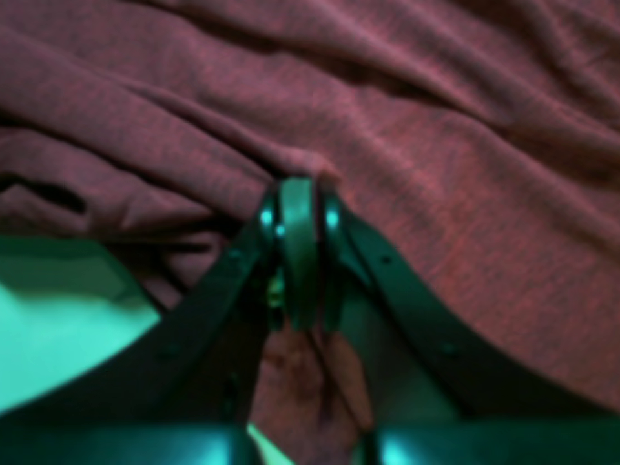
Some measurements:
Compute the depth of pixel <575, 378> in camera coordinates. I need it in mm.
The camera is 150 mm from pixel <575, 378>.
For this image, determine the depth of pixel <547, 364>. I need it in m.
Approximately 0.150 m.
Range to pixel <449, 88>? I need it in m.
0.161 m.
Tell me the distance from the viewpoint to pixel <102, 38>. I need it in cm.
Its depth is about 16.3 cm.
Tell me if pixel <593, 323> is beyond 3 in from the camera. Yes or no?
Yes
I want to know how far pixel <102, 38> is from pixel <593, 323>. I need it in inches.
I get 10.0 in.
